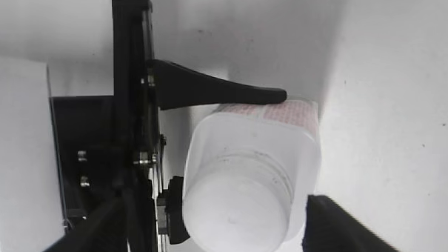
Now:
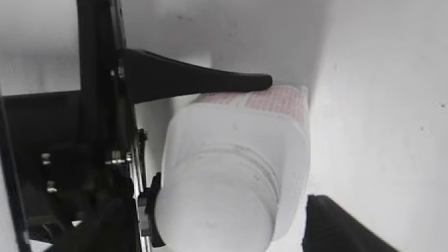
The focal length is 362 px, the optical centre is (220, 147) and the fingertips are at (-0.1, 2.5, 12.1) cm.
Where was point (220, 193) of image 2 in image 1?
[242, 192]
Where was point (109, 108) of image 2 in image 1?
[138, 113]
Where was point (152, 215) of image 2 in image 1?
[179, 210]
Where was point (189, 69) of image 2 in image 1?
[212, 80]
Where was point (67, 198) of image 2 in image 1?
[98, 193]
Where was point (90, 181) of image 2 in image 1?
[120, 178]
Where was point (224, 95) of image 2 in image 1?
[243, 106]
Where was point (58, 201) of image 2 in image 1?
[90, 195]
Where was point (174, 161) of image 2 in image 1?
[198, 163]
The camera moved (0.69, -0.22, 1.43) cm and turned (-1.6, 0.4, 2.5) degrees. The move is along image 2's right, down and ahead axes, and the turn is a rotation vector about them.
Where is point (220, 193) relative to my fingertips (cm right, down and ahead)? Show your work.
Same point in image 1: (242, 192)
Lens distortion: small
With the camera's turn undone = (242, 192) rotated by (1.6, -0.4, -2.5) degrees = (241, 181)
Shift in x = 241 − 220 = 21 px
Pixels from centre = 241 − 220 = 21 px
Depth = (focal length × move right − pixels from centre × move ahead) / shift = (362 × 0.69 − 21 × 1.43) / 21 = (249.78 − 30.03) / 21 = 219.75 / 21 = 10.5 cm
Right of the camera = (x − centre x) × depth / focal length = (220 − 220) × 10.5 / 362 = 0.0 cm
Down from the camera = (y − centre y) × depth / focal length = (193 − 147) × 10.5 / 362 = 1.3 cm
Offset = (right, down, depth) − fingertips = (0.0, 1.3, 10.5) − (-0.1, 2.5, 12.1) = (0.1, -1.2, -1.6) cm
Between the fingers? maybe
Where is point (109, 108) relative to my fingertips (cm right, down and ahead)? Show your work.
Same point in image 1: (138, 113)
Lens distortion: small
With the camera's turn undone = (138, 113) rotated by (1.6, -0.4, -2.5) degrees = (133, 106)
Shift in x = 133 − 109 = 24 px
Pixels from centre = 133 − 220 = -87 px
Depth = (focal length × move right − pixels from centre × move ahead) / shift = (362 × 0.69 − (-87) × 1.43) / 24 = (249.78 − (-124.41)) / 24 = 374.19 / 24 = 15.6 cm
Right of the camera = (x − centre x) × depth / focal length = (109 − 220) × 15.6 / 362 = -4.8 cm
Down from the camera = (y − centre y) × depth / focal length = (108 − 147) × 15.6 / 362 = -1.7 cm
Offset = (right, down, depth) − fingertips = (-4.8, -1.7, 15.6) − (-0.1, 2.5, 12.1) = (-4.7, -4.2, 3.5) cm
Between the fingers? no
